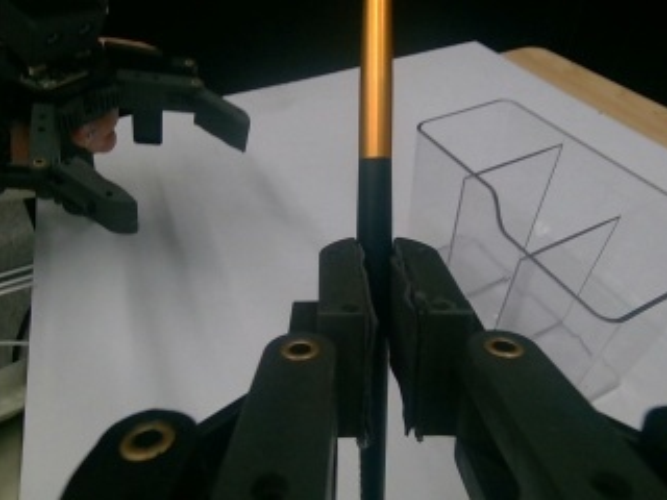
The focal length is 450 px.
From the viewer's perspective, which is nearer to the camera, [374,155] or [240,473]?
[240,473]

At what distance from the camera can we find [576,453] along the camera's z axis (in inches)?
1.84

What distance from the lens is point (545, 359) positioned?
64mm

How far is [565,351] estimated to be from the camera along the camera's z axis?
0.182 metres

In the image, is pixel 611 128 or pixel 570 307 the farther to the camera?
pixel 611 128

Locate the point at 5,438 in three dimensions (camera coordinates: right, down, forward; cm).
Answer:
(-20.8, 12.0, 28.7)

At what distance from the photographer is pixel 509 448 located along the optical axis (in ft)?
0.174

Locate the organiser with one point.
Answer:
[561, 240]

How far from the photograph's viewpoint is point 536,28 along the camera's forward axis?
1279 millimetres

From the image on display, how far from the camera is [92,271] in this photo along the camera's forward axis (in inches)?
12.05

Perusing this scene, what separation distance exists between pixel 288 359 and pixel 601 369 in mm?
182

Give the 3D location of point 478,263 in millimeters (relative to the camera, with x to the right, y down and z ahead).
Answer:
(69, 7, 216)

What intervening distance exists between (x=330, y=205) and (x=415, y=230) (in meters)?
0.098

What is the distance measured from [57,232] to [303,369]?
0.339 m

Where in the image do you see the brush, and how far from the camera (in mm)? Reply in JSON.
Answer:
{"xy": [376, 84], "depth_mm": 95}

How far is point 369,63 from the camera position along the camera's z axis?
9.5 cm

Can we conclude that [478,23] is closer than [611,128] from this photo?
No

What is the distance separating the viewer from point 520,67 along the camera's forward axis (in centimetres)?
50.5

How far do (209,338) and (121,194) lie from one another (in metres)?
0.099
